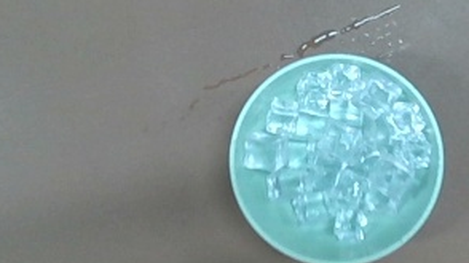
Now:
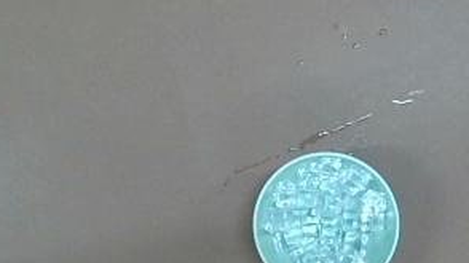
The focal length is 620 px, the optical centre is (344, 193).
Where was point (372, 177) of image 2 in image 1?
[404, 92]
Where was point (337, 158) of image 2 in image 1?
[353, 64]
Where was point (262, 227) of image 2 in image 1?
[243, 164]
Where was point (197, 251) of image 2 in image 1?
[154, 201]
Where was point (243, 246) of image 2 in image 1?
[217, 193]
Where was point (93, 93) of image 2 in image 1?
out of view
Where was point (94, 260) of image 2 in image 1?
[12, 215]
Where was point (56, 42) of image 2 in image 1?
out of view
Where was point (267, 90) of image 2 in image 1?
out of view
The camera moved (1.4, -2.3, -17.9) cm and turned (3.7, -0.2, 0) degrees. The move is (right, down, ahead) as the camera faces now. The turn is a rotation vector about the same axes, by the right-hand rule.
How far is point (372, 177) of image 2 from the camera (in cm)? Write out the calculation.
Match in image 1: (404, 92)
Lens distortion: small
With the camera's turn undone = (404, 92) rotated by (-3.7, 0.2, 0) degrees = (406, 133)
Parallax in y = 133 − 177 = -44 px
Pixels from centre = 133 − 193 = -60 px
Depth = (focal length × move down − pixels from centre × move ahead) / parallax = (620 × (-2.3) − (-60) × (-17.9)) / (-44) = (-1426 − 1074) / (-44) = -2500 / (-44) = 56.8 cm
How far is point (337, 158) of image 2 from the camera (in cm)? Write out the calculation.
Match in image 1: (353, 64)
Lens distortion: small
With the camera's turn undone = (353, 64) rotated by (-3.7, 0.2, 0) degrees = (355, 105)
Parallax in y = 105 − 158 = -53 px
Pixels from centre = 105 − 193 = -88 px
Depth = (focal length × move down − pixels from centre × move ahead) / parallax = (620 × (-2.3) − (-88) × (-17.9)) / (-53) = (-1426 − 1575.2) / (-53) = -3001.2 / (-53) = 56.6 cm
